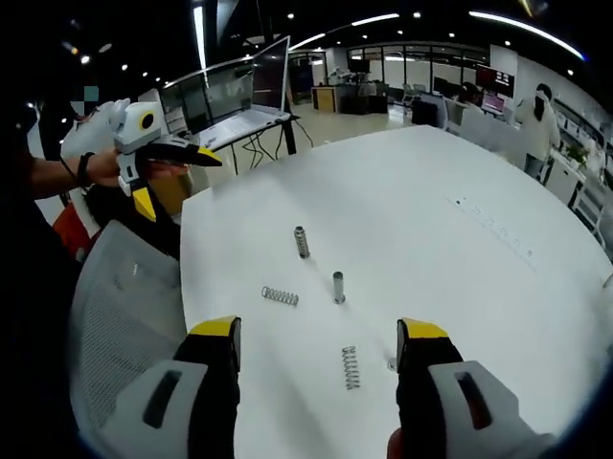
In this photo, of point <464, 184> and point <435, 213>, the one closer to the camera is point <435, 213>.
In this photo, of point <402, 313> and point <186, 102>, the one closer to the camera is point <402, 313>.
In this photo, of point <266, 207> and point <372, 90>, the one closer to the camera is point <266, 207>.
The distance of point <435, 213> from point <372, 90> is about 532.4 cm.
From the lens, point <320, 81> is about 461.1 cm away.
